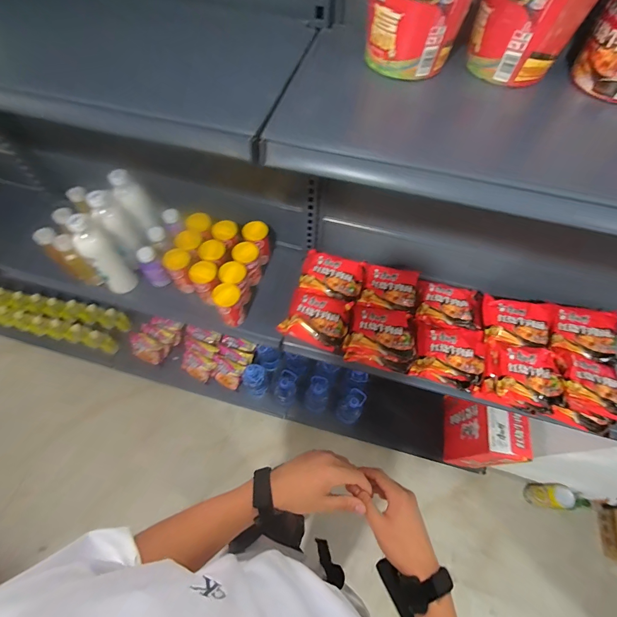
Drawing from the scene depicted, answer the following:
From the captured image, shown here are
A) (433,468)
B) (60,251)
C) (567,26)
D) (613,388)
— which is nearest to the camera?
(567,26)

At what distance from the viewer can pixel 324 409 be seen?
139.0 cm

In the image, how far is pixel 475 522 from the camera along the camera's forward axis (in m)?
1.33

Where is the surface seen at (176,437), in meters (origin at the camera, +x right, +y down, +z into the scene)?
(-0.608, 0.597, 1.482)

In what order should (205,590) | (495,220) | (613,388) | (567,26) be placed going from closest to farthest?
(205,590) → (567,26) → (613,388) → (495,220)

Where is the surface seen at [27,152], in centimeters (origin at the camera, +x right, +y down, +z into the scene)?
(-79.7, -44.4, 91.3)

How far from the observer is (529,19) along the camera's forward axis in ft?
1.15

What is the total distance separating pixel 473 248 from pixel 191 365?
46.71 inches

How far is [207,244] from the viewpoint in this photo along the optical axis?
0.82m

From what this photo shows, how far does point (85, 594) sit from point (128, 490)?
1378 millimetres

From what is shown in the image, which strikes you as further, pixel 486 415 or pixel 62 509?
pixel 62 509

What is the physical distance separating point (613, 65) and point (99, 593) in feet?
2.39

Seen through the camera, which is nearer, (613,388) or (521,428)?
(613,388)

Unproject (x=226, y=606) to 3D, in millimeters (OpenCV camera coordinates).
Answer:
(-69, 250, 269)

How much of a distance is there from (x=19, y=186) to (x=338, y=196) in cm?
99.9

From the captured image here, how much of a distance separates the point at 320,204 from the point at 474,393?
0.59 m

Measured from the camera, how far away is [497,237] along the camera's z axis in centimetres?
92.2

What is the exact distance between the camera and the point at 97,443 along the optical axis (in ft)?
4.91

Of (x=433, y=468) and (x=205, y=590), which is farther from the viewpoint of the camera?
(x=433, y=468)

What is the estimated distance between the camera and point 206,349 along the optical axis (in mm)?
1441

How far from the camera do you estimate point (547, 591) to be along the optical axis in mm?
1172

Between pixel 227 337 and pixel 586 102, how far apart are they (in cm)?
136.1

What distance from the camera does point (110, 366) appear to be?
5.189 ft
